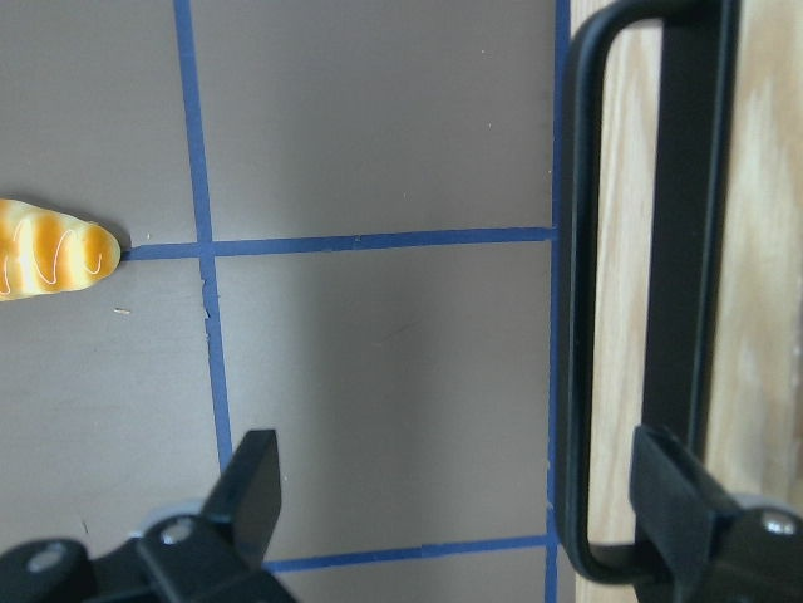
Q: From the jaws, how far left or right is the handle @ (577, 315)? Answer in a sentence.
A: The left/right gap between the gripper fingers and the handle @ (577, 315) measures 32 millimetres right.
Q: Determine the vertical component, in the gripper camera image, of the handle @ (577, 315)'s offset from the gripper's pointing line. Answer in a sentence.
A: In the end effector frame, the vertical misalignment between the approach axis and the handle @ (577, 315) is 35 millimetres up.
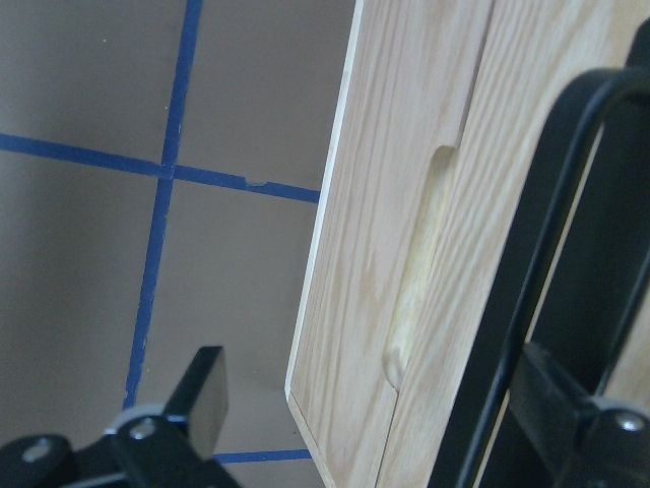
Q: From the jaws, how far left or right is the bar? Answer in a sentence.
A: The left/right gap between the gripper fingers and the bar measures 36 millimetres right.
Q: Determine the vertical component, in the gripper camera image, of the slot cutout's offset from the gripper's pointing line. Answer in a sentence.
A: In the end effector frame, the vertical misalignment between the approach axis and the slot cutout is 11 millimetres up.
